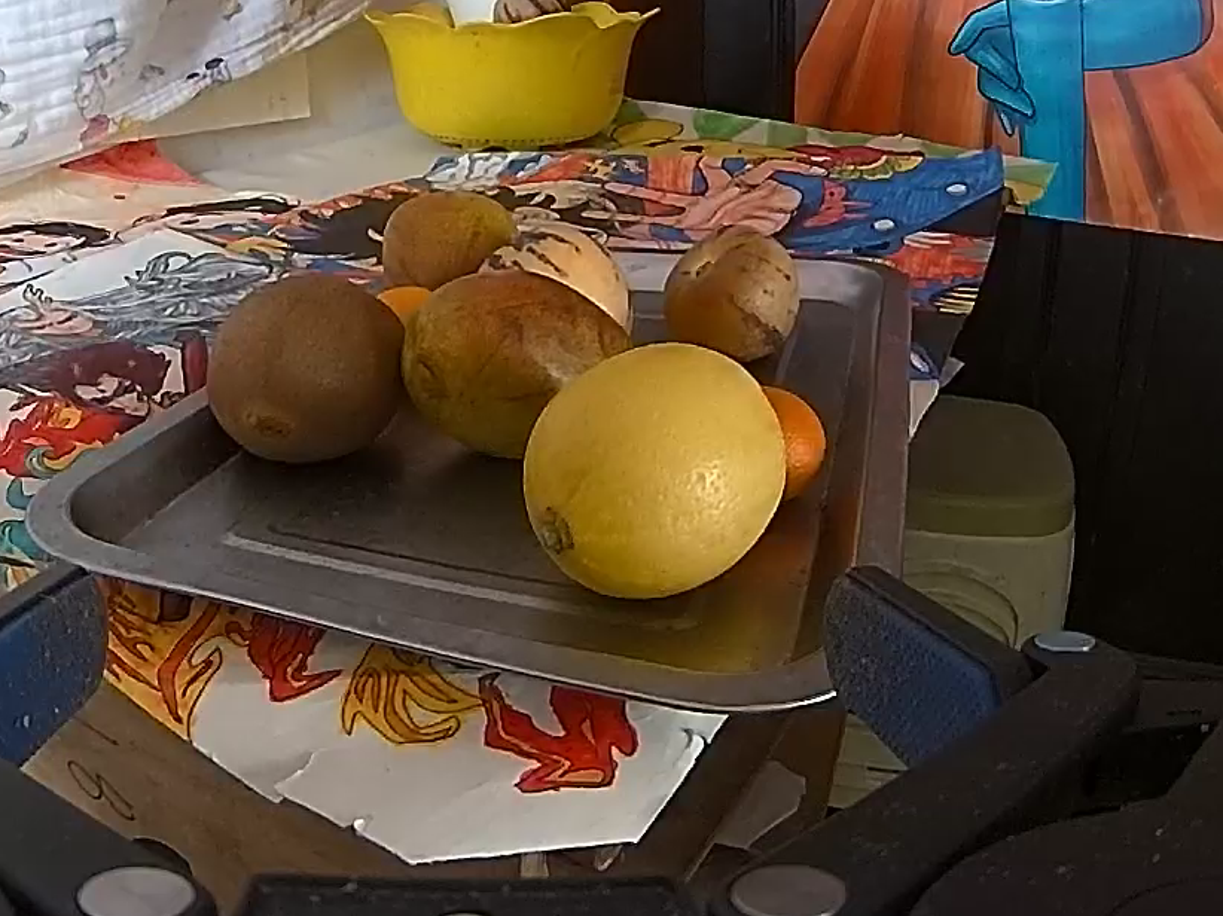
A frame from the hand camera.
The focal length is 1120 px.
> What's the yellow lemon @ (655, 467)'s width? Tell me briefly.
The true width of the yellow lemon @ (655, 467) is 0.06 m.
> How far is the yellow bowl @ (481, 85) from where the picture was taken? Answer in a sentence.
The yellow bowl @ (481, 85) appears at a camera distance of 0.77 m.
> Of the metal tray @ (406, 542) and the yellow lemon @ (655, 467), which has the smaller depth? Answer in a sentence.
In this photo, of the metal tray @ (406, 542) and the yellow lemon @ (655, 467), the one closer to the camera is the yellow lemon.
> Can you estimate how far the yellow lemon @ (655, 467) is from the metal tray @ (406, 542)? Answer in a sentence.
The 3D distance between the metal tray @ (406, 542) and the yellow lemon @ (655, 467) comes to 0.08 m.
